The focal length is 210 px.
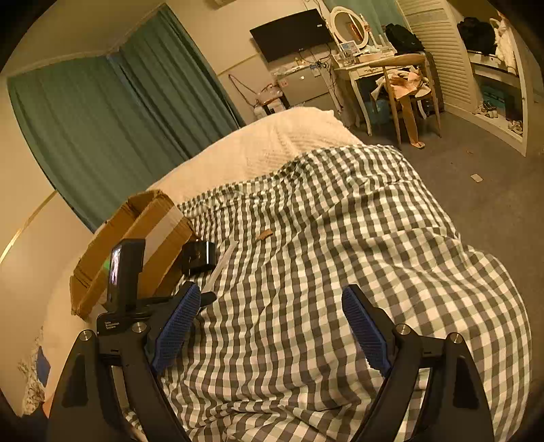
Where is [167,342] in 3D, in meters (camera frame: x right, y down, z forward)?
(-0.042, 0.046, 0.068)

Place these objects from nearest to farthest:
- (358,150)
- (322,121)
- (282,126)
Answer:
(358,150) → (322,121) → (282,126)

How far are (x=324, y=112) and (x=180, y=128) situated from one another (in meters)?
2.32

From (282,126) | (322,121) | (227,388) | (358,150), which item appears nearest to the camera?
(227,388)

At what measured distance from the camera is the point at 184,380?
0.20m

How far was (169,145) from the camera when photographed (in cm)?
224.6

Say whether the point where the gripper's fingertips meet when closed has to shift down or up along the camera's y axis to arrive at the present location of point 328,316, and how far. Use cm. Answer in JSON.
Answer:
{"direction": "down", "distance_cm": 4.8}

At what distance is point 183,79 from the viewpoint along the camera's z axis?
1.80 meters

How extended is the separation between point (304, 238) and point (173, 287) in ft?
0.89

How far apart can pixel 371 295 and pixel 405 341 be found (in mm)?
119

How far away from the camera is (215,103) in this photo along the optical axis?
2031 millimetres

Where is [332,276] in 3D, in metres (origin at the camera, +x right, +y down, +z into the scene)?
(0.068, 0.056, 0.228)

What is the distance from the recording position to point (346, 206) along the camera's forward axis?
10.76 inches

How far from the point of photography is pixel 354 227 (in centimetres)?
25.9

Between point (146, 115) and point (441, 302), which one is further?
point (146, 115)

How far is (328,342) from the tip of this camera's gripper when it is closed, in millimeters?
86

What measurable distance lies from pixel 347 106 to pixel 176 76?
194.9 cm

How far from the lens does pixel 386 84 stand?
1.06 meters

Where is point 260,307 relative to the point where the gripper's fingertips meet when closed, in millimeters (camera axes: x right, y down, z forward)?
(-16, 65, 127)

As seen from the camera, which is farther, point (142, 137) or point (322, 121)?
point (142, 137)

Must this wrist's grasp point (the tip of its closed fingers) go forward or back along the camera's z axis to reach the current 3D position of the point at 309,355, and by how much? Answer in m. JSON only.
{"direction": "forward", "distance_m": 0.036}

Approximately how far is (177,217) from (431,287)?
0.40 meters

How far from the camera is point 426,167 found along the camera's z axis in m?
1.13

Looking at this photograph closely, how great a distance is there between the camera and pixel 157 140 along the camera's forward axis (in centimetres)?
205.1

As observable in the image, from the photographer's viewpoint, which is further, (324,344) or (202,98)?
(202,98)

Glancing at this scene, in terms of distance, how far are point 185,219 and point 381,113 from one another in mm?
2056

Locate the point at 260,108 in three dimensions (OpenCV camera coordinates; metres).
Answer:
(-0.104, -1.071, 1.674)
